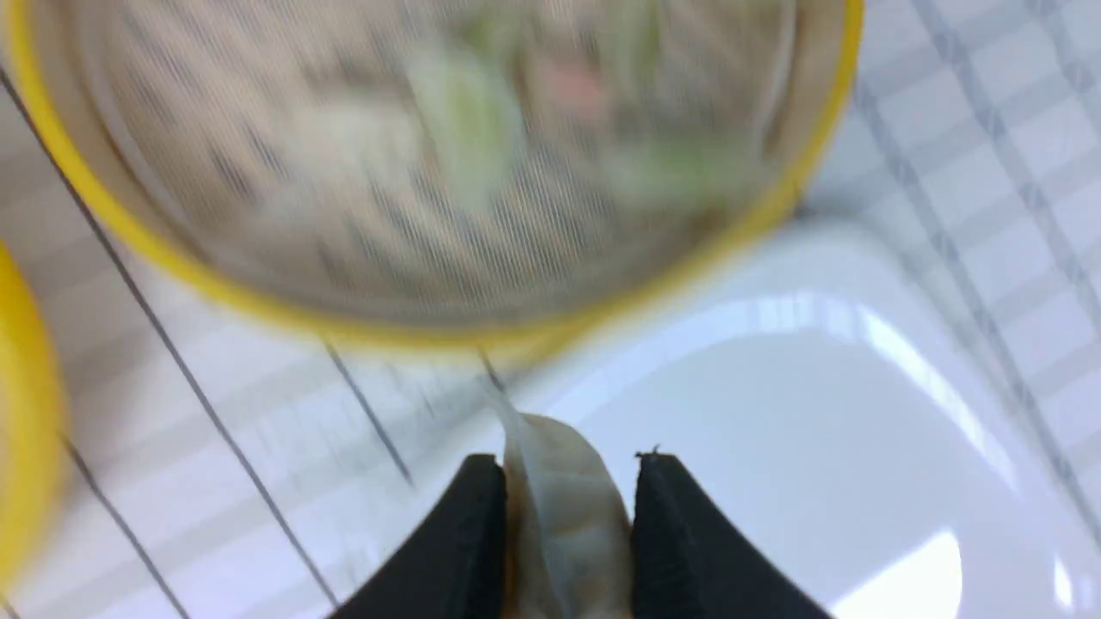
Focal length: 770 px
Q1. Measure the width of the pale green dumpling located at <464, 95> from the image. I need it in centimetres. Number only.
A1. 3.1

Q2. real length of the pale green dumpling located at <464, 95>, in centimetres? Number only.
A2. 4.7

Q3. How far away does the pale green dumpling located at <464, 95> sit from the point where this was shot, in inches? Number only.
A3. 9.5

